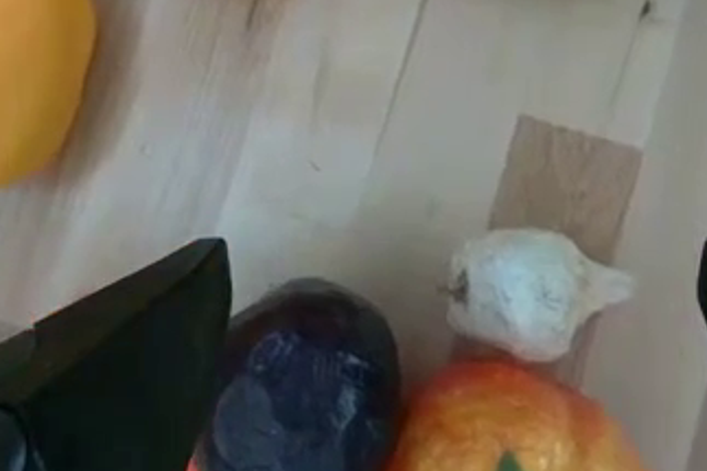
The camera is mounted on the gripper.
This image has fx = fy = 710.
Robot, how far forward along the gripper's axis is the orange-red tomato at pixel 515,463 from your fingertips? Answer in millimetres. 46mm from the fingertips.
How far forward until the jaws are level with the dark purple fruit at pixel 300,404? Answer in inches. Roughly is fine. 2in.
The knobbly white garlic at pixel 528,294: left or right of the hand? Right, judging by the image.
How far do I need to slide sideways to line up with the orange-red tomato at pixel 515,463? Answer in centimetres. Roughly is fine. Roughly 2cm to the right.
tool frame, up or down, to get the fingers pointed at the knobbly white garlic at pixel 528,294 Go down.
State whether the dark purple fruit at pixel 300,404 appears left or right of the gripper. Left, judging by the image.
